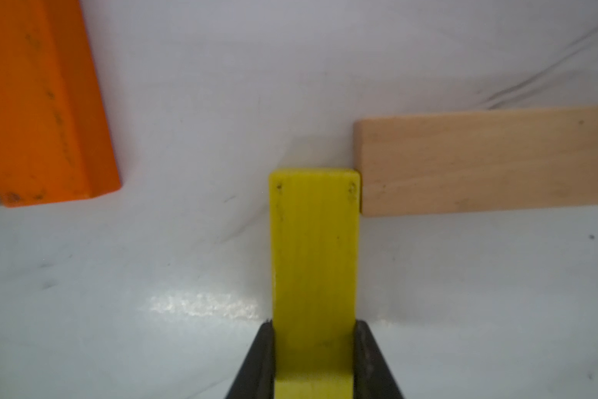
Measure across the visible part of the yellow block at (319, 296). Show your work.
Real size ≈ 2.6 cm
Edge pixels: (273, 297), (355, 296)
Size in pixels = √((355 - 273)² + (297 - 296)²) = 82 px
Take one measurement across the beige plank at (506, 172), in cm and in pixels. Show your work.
Real size ≈ 2.9 cm
Edge pixels: (503, 110), (508, 209)
Size in pixels = √((508 - 503)² + (209 - 110)²) = 99 px
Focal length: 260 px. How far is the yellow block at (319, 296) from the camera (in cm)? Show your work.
Depth = focal length × real size / size in pixels = 260 × 2.6 / 82 = 8.2 cm
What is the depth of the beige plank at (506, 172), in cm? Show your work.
Depth = focal length × real size / size in pixels = 260 × 2.9 / 99 = 7.6 cm
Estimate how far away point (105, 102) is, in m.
0.084
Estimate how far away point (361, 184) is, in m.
0.080
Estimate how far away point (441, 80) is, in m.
0.087
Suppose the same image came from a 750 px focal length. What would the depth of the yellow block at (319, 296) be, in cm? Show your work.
Depth = focal length × real size / size in pixels = 750 × 2.6 / 82 = 23.8 cm
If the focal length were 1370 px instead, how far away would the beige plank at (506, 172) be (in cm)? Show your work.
Depth = focal length × real size / size in pixels = 1370 × 2.9 / 99 = 40.1 cm
